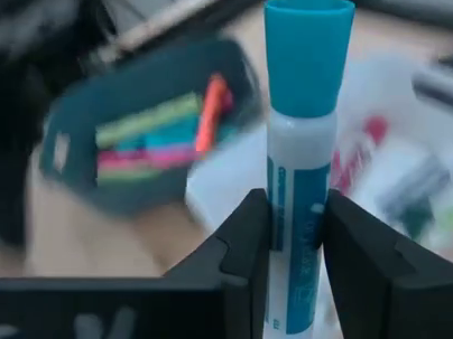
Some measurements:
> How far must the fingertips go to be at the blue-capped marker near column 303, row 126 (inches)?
about 1.5 inches
